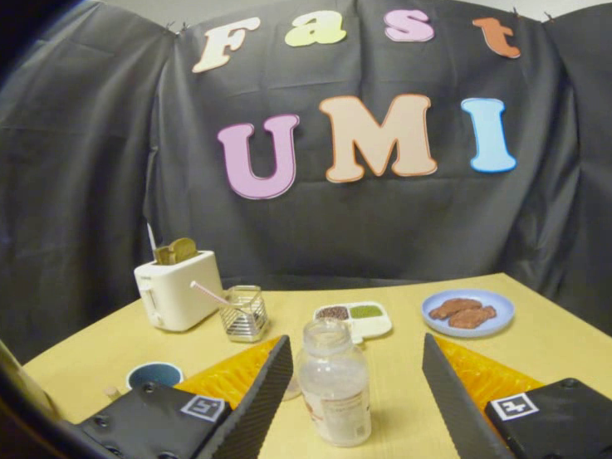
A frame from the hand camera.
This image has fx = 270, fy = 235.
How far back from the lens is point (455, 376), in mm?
The camera sees point (455, 376) at a depth of 82 mm.
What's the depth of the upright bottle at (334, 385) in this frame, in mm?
Seen from the camera, the upright bottle at (334, 385) lies at a depth of 171 mm.
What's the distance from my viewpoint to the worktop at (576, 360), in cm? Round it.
In this image, the depth of the worktop at (576, 360) is roughly 19 cm.
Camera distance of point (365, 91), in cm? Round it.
The distance between the lens and point (365, 91) is 77 cm.
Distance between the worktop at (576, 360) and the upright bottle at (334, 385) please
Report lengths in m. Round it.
The real-world distance between the worktop at (576, 360) and the upright bottle at (334, 385) is approximately 0.37 m.
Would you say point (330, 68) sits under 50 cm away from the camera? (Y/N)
N
